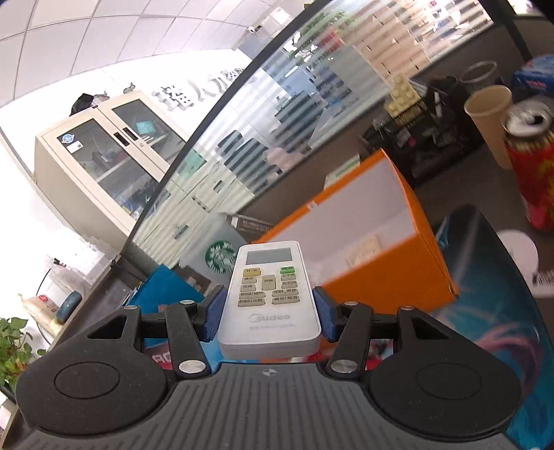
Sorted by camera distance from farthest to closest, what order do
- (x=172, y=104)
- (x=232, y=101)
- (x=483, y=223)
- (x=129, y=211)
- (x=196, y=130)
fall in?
(x=172, y=104) > (x=129, y=211) > (x=196, y=130) > (x=232, y=101) > (x=483, y=223)

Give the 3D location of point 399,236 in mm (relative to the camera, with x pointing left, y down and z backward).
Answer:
(-185, 9, -331)

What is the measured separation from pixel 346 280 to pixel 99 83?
2.457 meters

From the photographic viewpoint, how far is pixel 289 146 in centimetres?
52.4

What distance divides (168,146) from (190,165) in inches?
36.56

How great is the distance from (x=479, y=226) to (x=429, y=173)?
0.524 ft

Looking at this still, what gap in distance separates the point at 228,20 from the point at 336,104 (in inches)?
148.84

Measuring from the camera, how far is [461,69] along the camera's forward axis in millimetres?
295

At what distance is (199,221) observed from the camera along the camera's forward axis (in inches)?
29.44

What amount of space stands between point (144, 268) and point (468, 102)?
1212 millimetres

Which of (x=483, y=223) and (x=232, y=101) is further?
(x=232, y=101)

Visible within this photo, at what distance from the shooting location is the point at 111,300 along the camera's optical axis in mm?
1141

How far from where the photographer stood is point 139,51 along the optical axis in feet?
6.585

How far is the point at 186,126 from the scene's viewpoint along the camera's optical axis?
7.067ft

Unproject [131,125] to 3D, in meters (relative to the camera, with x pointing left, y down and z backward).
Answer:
(0.773, -0.595, -1.243)

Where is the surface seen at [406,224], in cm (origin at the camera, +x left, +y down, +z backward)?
(-20.0, -0.9, -33.3)

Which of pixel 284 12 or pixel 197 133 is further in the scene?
pixel 284 12

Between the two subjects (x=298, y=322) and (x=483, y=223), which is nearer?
(x=298, y=322)

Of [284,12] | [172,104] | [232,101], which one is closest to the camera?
[232,101]

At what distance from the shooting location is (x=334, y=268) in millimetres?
405

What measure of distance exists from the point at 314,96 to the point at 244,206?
32.2cm

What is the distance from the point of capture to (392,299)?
0.213m

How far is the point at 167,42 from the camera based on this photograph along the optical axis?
7.454 feet
